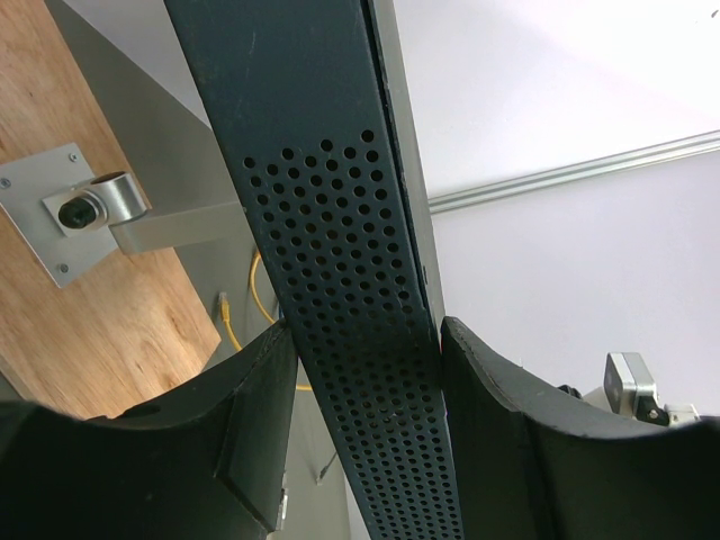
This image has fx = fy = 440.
Input: what's the gap in depth from the point at (323, 253) to the point at (601, 266)
A rough figure will do.
Output: Approx. 785mm
Input: Distance between the point at (509, 522) and the point at (484, 108) please
A rough figure will do.
Output: Approx. 727mm
Input: Which is farther away in this picture, the point at (509, 522) or the point at (50, 347)?
Output: The point at (50, 347)
Input: distance from camera to the point at (602, 329)? A rough figure will do.
Output: Approx. 874mm
Input: From the viewpoint of this shot, is the point at (484, 108) under 1000mm away? (yes/no)
Output: Yes
Input: What's the camera's distance to the point at (429, 316)? A rough figure will do.
Output: Approx. 124mm
